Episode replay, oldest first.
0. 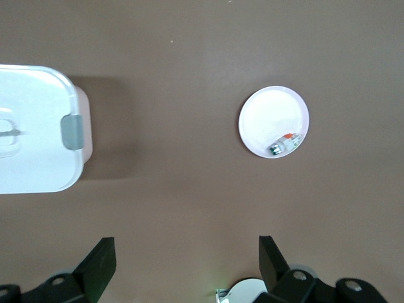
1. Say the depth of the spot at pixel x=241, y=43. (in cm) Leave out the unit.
59.9
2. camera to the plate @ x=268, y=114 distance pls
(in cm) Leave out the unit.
63.4
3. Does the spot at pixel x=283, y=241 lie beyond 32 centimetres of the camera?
Yes.
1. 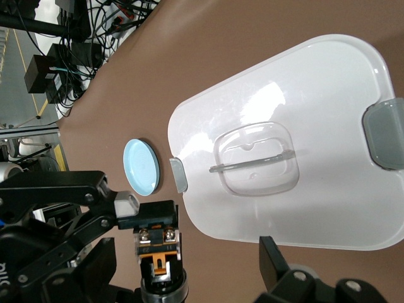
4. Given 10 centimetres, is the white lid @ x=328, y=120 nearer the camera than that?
No.
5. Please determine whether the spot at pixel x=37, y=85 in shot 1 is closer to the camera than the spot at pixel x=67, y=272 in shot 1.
No.
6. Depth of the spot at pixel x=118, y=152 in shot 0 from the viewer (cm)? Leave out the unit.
63.0
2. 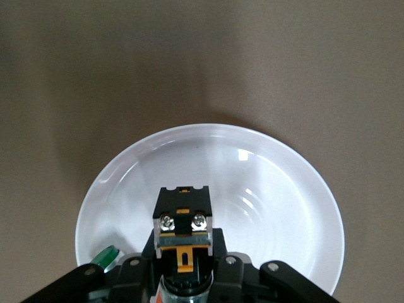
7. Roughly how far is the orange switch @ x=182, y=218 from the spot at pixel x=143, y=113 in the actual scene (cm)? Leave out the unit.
8.2
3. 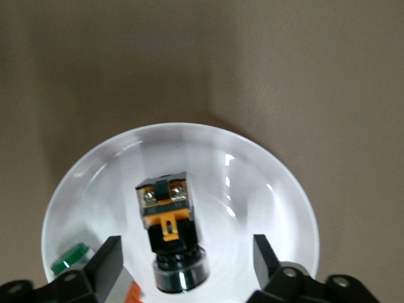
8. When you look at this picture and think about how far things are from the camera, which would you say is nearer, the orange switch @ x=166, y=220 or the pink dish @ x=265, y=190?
orange switch
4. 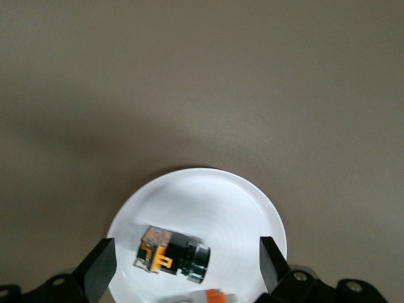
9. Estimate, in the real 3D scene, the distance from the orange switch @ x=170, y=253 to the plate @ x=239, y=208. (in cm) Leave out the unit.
8.4
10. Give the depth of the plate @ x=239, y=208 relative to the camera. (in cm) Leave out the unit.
26.0
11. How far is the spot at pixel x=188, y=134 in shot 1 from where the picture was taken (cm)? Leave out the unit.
41.0
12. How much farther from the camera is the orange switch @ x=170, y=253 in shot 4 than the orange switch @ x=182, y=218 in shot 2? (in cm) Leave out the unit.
10.6
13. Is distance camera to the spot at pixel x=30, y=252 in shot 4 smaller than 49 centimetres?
Yes.
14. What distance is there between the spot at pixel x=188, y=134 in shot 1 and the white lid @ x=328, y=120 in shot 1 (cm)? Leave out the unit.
21.6
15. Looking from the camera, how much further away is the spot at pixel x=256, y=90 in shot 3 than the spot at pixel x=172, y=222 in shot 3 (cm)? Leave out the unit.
2.4
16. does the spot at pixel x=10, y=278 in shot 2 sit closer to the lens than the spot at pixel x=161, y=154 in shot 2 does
No.
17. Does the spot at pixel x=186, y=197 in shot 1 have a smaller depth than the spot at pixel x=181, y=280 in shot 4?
No.
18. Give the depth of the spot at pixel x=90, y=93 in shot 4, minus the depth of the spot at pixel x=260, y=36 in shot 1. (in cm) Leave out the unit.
-22.4
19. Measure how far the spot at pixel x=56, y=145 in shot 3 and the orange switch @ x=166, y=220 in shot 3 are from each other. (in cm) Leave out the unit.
9.4
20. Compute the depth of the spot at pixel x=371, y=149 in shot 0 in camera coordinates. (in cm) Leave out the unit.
67.4
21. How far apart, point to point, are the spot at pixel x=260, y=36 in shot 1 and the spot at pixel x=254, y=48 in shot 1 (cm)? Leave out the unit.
2.3
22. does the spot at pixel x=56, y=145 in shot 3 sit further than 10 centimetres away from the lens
Yes.
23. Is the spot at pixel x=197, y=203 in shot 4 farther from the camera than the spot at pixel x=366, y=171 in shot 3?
Yes.
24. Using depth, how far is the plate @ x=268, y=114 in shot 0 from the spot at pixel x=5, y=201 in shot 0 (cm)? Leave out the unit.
72.3
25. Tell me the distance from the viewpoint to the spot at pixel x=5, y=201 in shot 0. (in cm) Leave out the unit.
63.6
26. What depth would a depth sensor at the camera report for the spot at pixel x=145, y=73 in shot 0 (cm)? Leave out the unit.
59.8
